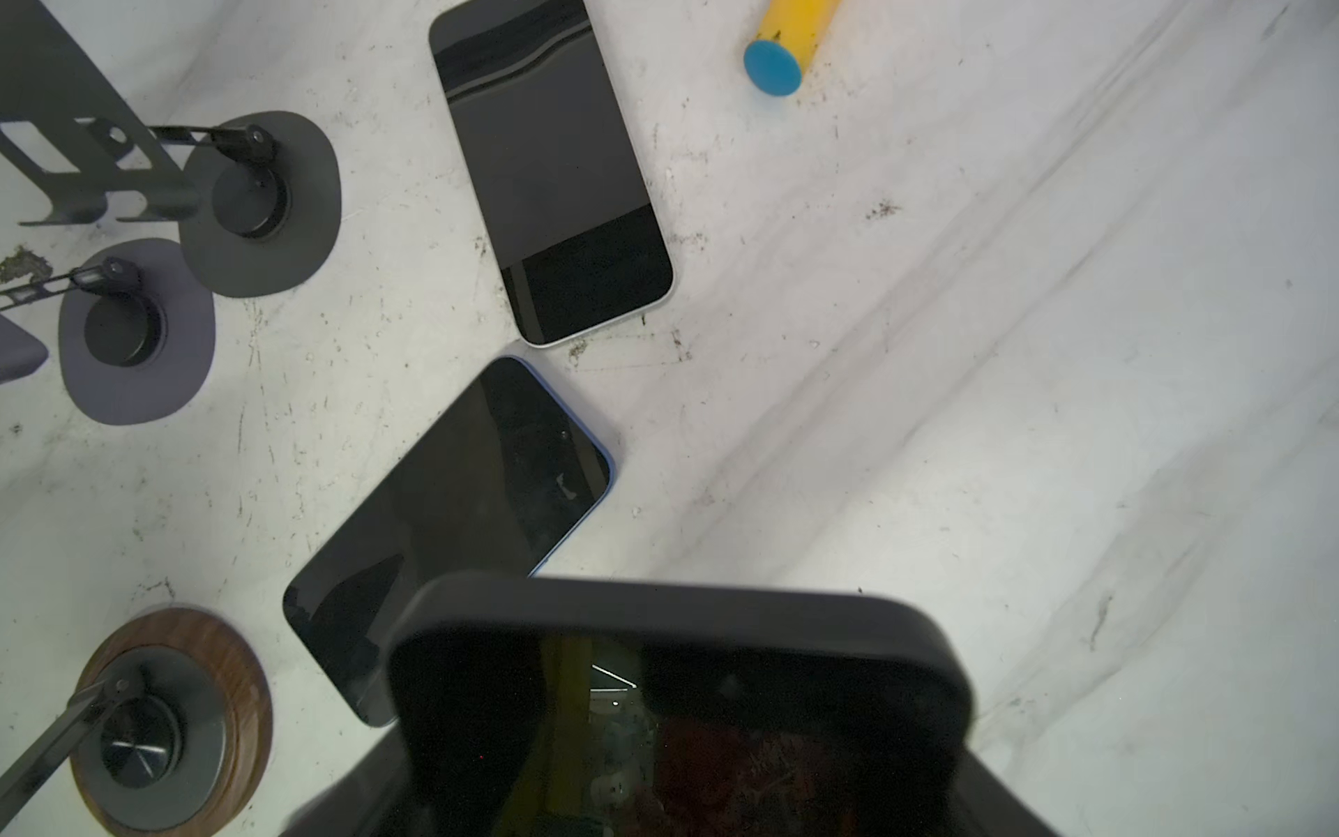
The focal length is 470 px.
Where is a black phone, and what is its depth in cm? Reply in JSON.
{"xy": [551, 161], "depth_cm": 20.1}
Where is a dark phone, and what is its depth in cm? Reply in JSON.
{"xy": [504, 475], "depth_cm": 19.8}
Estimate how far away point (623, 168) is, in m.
0.198
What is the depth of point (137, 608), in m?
0.216
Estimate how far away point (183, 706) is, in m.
0.198
